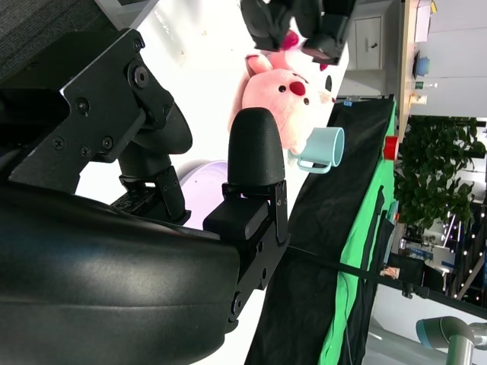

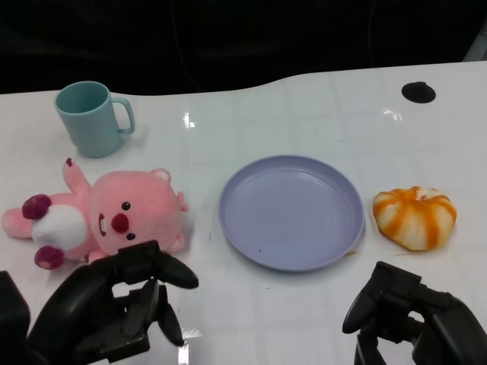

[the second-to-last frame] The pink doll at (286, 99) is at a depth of 428 millimetres.
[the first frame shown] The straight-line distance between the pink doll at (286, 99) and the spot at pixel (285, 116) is 23 millimetres.
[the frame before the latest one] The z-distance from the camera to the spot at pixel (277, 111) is 434 millimetres.
